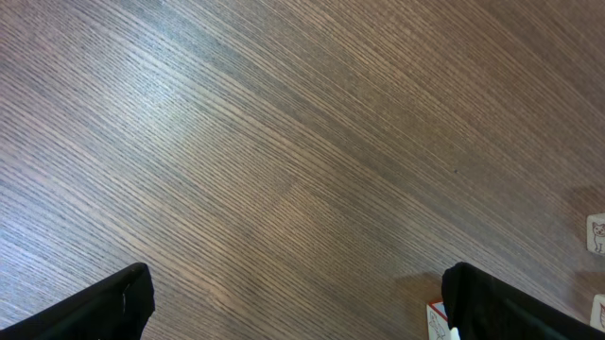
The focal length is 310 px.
The remaining forward travel before the fingers are even with the red-edged cube at pixel [437, 322] is 3 inches.
In the camera picture, the vertical way to aim at the red-edged cube at pixel [437, 322] is down.
The TCP must translate sideways to align with the red-edged cube at pixel [437, 322], by 4 inches to the right.
